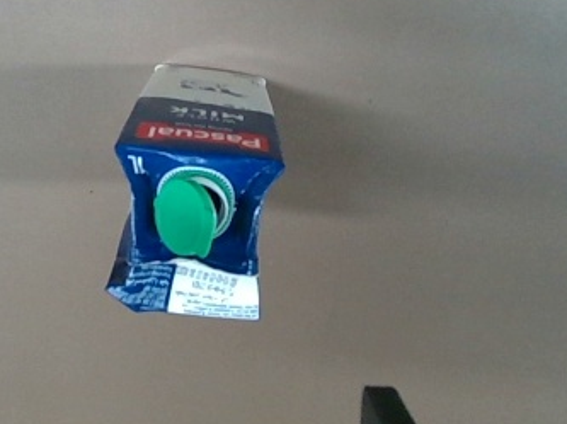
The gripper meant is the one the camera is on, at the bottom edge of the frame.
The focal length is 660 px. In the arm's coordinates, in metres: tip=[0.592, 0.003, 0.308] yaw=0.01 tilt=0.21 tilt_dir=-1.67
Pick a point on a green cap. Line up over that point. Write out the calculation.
Green cap: pixel (188, 220)
Spot straight below the gripper: (189, 255)
Offset right in the image ≈ 0.000 m
Offset up in the image ≈ 0.014 m
Image right, in the arm's axes = (cos(yaw), sin(yaw)) = (cos(0.01), sin(0.01)) = (1.000, 0.010)
Image up, in the arm's axes = (-sin(yaw), cos(yaw)) = (-0.010, 1.000)
Move = offset right × image right + offset up × image up = 0.000 × (1.000, 0.010) + 0.014 × (-0.010, 1.000) = (0.000, 0.014) m
New position = tip + move = (0.592, 0.003) + (0.000, 0.014) = (0.592, 0.017) m
Length of the move = √(0.000² + 0.014²) = 0.014 m
Lined up already (within 0.02 m)? 0.014 < 0.02, so yes
